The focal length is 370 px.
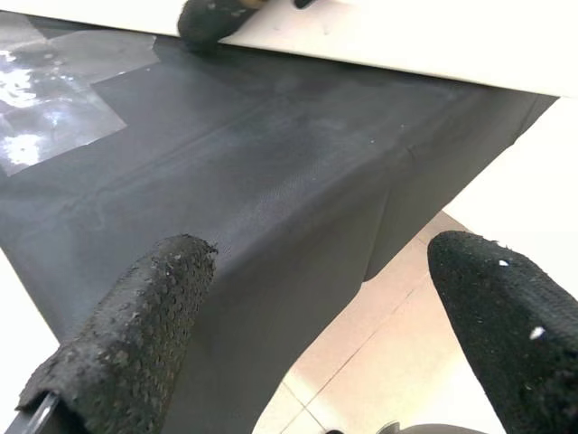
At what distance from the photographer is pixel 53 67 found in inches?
9.41

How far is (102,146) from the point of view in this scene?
19.6 cm

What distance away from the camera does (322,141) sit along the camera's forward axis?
20.9 centimetres

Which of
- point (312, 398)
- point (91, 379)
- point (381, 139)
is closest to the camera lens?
point (91, 379)

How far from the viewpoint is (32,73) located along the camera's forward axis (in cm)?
23.3

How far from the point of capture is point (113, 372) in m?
0.055

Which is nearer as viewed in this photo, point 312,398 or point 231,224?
point 231,224

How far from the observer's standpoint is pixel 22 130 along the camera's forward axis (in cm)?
19.9

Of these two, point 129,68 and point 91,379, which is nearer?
point 91,379

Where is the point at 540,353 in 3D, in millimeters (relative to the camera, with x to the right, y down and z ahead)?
(41, 22, 60)

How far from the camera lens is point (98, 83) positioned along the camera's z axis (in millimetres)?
231

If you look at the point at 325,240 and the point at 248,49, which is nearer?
the point at 325,240

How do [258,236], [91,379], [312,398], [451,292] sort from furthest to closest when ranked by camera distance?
[312,398] > [258,236] > [451,292] > [91,379]

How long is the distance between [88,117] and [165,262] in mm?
175

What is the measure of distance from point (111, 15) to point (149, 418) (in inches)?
11.31

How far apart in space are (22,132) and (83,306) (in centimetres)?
11.9

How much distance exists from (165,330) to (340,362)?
84.3 centimetres

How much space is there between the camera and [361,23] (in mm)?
235

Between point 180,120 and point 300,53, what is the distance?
0.320ft

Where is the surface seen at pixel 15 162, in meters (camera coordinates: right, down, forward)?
(-0.140, -0.028, 0.185)

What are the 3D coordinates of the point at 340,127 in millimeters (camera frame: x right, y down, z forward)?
(30, -54, 217)

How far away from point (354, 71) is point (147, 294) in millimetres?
227

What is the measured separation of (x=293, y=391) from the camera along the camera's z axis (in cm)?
78.7
